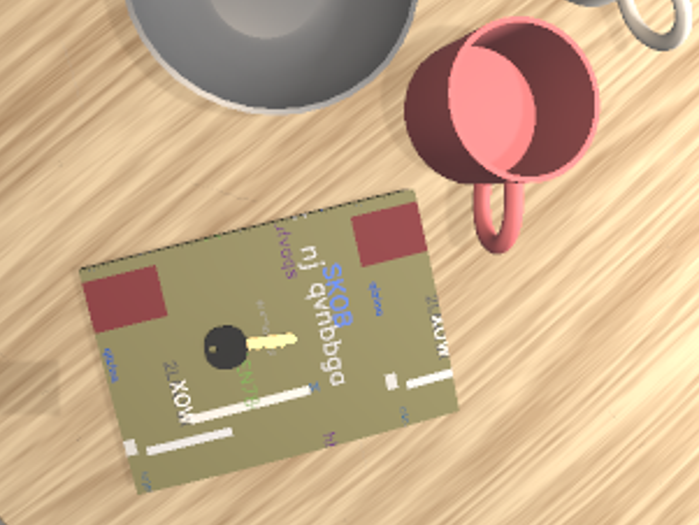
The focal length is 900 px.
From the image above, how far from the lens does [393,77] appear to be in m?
0.495

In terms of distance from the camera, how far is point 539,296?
522 mm

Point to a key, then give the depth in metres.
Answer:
[238, 344], 0.463 metres

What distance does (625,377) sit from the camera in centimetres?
53.9

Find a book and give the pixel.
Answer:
[265,286]

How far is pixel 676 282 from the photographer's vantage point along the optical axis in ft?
1.778

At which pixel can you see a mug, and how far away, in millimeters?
(502,114), 505 millimeters

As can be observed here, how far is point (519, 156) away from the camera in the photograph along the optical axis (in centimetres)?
50.9
